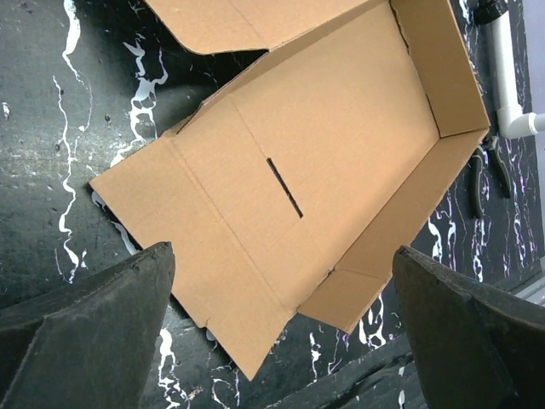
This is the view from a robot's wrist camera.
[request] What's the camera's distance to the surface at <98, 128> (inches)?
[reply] 9.1 inches
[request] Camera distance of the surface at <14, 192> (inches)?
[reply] 8.1 inches
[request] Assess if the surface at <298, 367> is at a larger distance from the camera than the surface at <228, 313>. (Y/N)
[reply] Y
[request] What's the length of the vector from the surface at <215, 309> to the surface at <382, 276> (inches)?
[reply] 5.4 inches
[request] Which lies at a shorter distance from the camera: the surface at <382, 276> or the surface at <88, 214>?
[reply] The surface at <88, 214>
